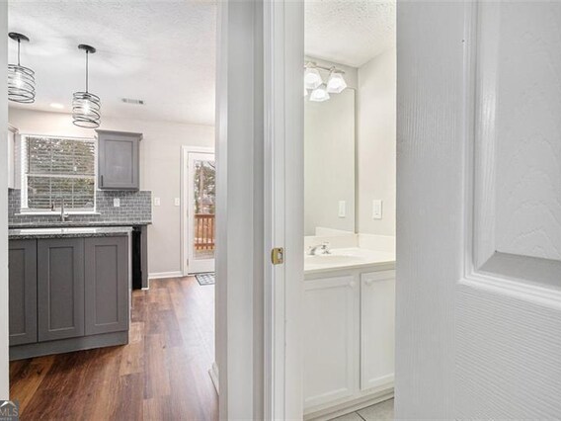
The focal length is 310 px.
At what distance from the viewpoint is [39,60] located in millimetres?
2954

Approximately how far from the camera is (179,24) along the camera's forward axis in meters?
2.38

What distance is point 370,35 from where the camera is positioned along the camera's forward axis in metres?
2.17

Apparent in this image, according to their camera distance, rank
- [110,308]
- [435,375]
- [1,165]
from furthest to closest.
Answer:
[110,308] → [1,165] → [435,375]

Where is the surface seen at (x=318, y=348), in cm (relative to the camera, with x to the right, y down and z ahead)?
(20, 72, 163)

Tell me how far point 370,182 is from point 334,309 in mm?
1108

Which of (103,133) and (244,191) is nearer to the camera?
(244,191)

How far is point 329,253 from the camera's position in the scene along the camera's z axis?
223 cm

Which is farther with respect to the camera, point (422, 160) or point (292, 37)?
point (292, 37)

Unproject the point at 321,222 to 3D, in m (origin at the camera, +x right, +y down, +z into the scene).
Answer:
(0.31, 0.09, 2.37)

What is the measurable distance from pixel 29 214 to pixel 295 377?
4.77 metres

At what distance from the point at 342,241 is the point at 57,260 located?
87.5 inches

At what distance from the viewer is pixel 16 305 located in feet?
7.47

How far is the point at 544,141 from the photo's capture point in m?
0.29

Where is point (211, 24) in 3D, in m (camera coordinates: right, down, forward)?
(-0.53, -1.45, 2.40)

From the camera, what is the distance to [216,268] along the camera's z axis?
1767 millimetres

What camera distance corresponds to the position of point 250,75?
1.28 metres

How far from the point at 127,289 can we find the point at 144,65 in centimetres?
217

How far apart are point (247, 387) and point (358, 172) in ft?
5.76

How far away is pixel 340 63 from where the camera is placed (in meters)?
2.48

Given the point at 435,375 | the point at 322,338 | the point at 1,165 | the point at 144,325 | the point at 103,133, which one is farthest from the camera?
the point at 103,133

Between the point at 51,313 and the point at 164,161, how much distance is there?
3.08m

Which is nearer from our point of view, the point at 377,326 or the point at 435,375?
the point at 435,375
